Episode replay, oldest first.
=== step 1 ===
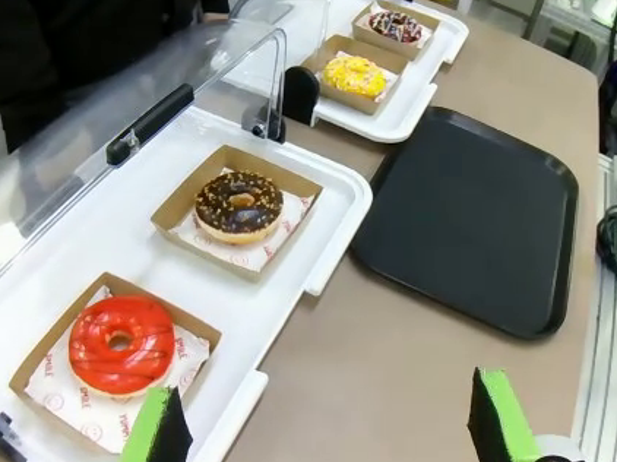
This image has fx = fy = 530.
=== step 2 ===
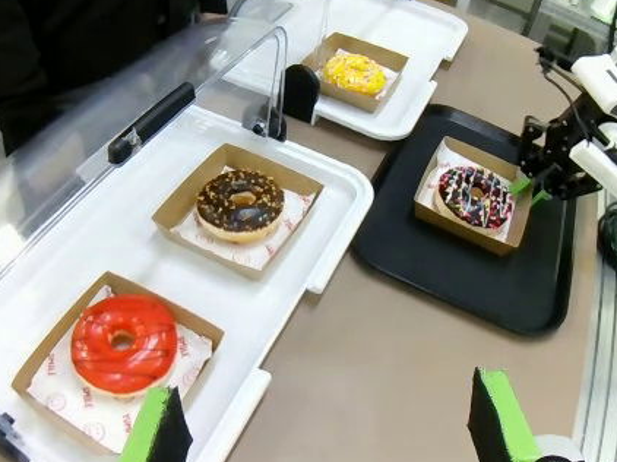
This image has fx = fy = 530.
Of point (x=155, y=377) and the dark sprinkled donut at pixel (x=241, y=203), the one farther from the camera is the dark sprinkled donut at pixel (x=241, y=203).
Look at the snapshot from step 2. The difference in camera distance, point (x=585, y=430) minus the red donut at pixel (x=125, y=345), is nine centimetres.
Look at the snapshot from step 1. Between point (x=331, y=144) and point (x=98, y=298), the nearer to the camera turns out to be point (x=98, y=298).
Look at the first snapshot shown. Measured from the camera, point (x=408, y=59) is eighty-one centimetres away.
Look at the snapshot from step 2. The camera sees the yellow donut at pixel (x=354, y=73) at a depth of seventy-two centimetres.
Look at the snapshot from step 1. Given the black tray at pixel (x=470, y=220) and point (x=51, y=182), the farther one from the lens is the black tray at pixel (x=470, y=220).
